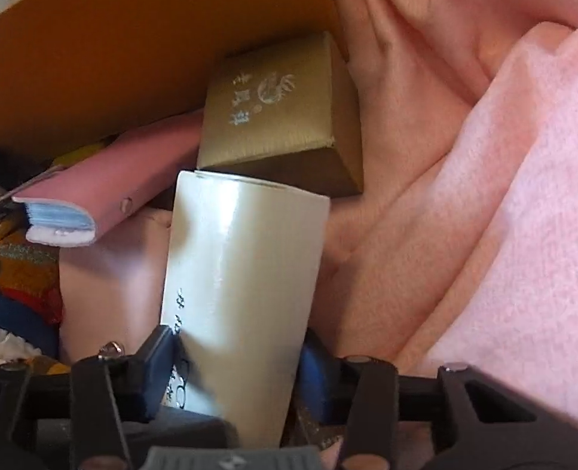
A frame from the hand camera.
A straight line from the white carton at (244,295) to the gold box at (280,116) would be 84 millimetres long.
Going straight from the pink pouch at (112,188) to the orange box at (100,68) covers 73 millimetres.
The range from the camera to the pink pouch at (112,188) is 165 millimetres.
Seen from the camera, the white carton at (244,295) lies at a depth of 112 millimetres.
